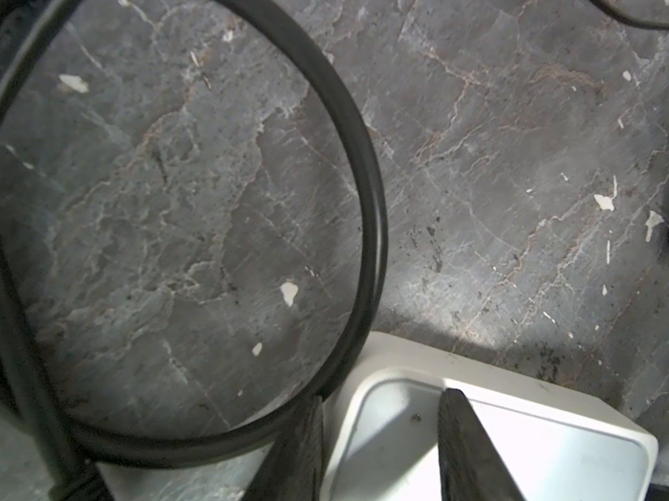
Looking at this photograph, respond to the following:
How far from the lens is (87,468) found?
0.10m

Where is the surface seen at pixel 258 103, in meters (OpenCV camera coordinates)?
(-0.019, -0.036, 0.099)

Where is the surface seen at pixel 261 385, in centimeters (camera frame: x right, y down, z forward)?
(-1.9, 3.4, 11.3)

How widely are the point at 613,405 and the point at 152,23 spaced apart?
188 mm

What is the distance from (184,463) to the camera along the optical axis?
0.357ft

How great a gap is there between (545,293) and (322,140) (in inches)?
3.51

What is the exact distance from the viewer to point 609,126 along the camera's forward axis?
0.12 m

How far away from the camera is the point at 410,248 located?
0.372ft

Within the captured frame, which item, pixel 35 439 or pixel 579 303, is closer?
pixel 35 439

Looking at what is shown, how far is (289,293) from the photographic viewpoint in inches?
4.32

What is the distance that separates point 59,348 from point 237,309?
0.133ft

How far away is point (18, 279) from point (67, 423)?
33mm

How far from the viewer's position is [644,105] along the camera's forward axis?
119 mm

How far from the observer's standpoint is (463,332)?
0.398ft

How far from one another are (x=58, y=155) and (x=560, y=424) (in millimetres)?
144

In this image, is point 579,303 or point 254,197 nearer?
point 254,197

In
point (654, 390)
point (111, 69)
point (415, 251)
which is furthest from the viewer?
point (654, 390)

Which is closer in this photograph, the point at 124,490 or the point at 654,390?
the point at 124,490

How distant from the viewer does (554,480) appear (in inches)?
4.28

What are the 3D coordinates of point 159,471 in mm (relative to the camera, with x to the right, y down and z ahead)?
(-44, 53, 112)

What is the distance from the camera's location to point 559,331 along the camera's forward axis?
12.8 cm

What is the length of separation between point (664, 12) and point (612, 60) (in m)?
0.03

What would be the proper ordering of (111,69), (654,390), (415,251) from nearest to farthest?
1. (111,69)
2. (415,251)
3. (654,390)
